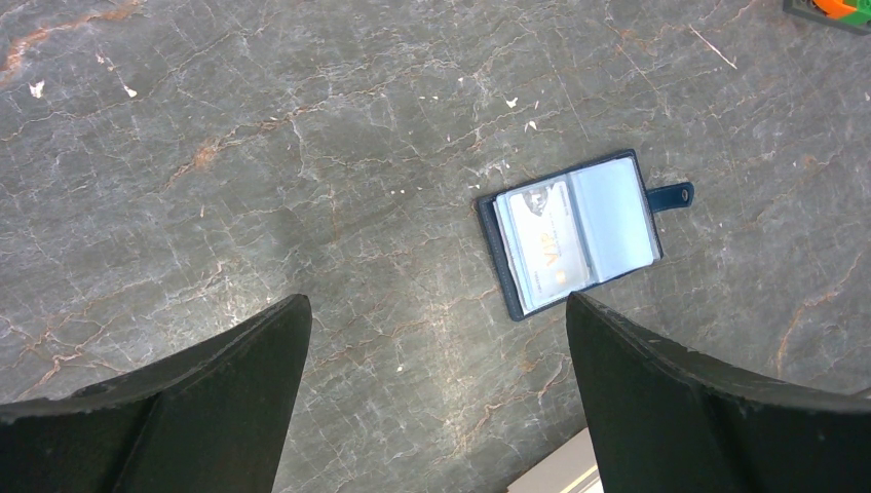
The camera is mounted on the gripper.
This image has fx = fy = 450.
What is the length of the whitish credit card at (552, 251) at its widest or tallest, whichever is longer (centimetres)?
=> 9.3 cm end to end.
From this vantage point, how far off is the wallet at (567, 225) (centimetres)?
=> The depth is 36.4 cm.
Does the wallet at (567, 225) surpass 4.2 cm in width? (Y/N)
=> Y.
